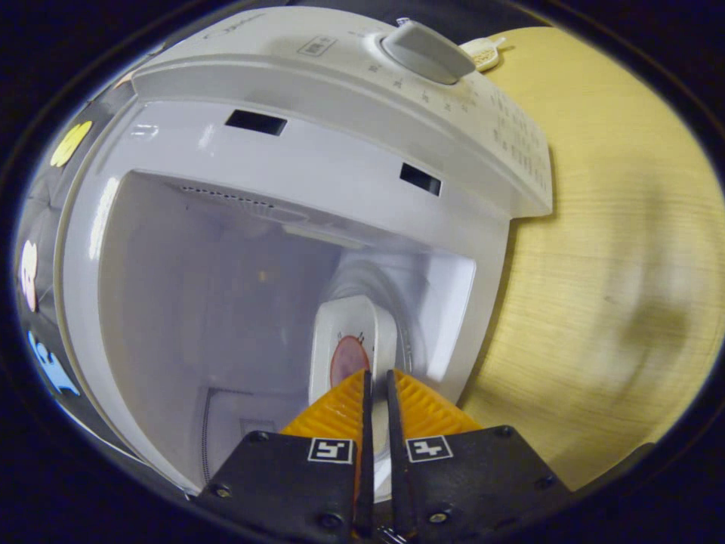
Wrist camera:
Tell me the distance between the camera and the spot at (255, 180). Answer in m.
0.077 metres

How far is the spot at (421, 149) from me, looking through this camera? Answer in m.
0.090 metres

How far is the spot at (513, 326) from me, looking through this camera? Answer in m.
0.141 metres

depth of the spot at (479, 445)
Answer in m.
0.051 metres

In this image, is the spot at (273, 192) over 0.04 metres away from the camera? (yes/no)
Yes

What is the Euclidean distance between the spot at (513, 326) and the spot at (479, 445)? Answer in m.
0.115 metres

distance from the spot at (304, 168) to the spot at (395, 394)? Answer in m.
0.123 metres

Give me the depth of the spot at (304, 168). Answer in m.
0.084 metres

